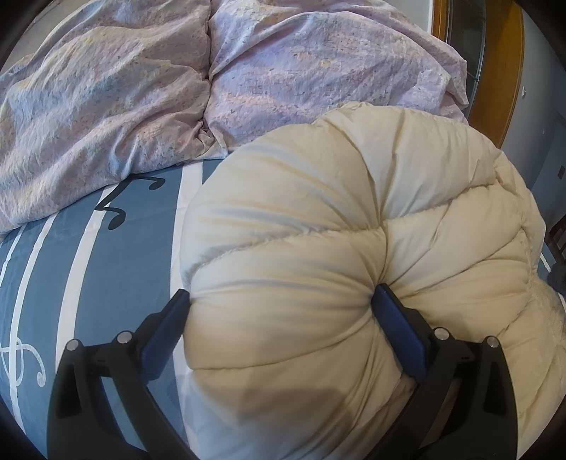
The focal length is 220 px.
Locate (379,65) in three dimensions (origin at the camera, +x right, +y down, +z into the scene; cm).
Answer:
(13.2, -22.3, 21.0)

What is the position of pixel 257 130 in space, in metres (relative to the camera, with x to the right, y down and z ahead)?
(-0.031, -0.130, 0.260)

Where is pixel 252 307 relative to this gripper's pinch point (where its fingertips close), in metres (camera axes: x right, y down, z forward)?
(-0.012, -0.004, -0.048)

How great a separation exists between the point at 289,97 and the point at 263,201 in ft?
0.709

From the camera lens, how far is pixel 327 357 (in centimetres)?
8.0

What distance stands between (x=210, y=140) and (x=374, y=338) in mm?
287

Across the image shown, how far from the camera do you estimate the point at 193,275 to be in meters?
0.104

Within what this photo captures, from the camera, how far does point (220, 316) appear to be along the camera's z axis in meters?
0.085

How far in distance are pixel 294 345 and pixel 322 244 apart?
4.4 cm

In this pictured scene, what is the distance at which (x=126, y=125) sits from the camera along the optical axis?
196 millimetres

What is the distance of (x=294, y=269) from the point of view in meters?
0.087

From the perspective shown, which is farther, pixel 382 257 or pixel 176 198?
pixel 176 198

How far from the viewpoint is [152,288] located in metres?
0.144

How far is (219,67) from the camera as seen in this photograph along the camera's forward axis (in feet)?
0.749

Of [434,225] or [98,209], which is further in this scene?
[98,209]

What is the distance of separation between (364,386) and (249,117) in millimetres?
286

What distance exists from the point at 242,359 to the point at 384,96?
0.335 m

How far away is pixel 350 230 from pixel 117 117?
0.984 feet

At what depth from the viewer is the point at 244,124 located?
0.831 feet

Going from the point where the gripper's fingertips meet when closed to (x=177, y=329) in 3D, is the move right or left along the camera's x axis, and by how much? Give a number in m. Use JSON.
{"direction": "left", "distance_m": 0.048}

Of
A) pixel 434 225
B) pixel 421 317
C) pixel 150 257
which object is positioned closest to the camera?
pixel 421 317

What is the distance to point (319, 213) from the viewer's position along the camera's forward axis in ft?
0.320

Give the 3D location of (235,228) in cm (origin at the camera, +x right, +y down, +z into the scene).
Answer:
(-2.1, -0.1, 9.6)

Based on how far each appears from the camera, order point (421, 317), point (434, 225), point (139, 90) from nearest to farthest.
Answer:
point (421, 317) < point (434, 225) < point (139, 90)

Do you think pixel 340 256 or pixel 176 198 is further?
pixel 176 198

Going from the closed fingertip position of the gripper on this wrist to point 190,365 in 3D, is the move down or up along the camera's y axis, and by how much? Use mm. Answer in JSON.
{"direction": "down", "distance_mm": 27}

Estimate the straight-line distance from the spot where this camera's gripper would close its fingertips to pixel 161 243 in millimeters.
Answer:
118
